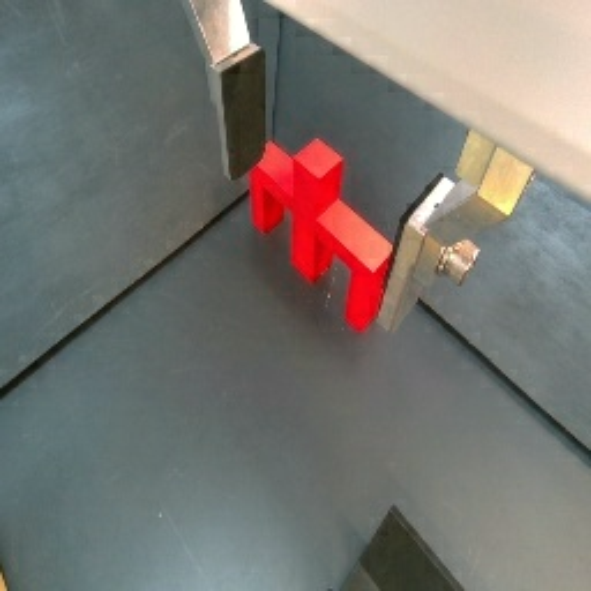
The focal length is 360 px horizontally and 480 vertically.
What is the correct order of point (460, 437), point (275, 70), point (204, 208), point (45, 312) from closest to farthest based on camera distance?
1. point (460, 437)
2. point (45, 312)
3. point (204, 208)
4. point (275, 70)

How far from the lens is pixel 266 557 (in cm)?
25.5

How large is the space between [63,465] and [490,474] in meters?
0.338

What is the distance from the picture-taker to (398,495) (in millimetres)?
276

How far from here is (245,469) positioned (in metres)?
0.284

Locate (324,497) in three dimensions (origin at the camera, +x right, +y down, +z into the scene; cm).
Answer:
(2.7, 11.4, 27.5)

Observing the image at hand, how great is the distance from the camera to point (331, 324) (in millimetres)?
348

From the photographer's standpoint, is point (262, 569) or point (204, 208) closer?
point (262, 569)

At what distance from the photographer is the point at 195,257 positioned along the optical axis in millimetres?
386

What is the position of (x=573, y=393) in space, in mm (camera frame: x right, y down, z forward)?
(230, 58, 289)

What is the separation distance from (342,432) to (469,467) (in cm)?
10.2

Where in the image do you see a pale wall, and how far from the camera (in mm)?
(460,70), 64 mm

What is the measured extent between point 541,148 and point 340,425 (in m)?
0.261

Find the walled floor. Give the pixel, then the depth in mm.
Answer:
[93, 278], 338 mm

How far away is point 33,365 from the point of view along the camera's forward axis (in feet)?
1.057

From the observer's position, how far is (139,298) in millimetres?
359

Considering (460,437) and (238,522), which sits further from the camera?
(460,437)

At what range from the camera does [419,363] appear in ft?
1.079

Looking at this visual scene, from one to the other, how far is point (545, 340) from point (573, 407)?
44mm
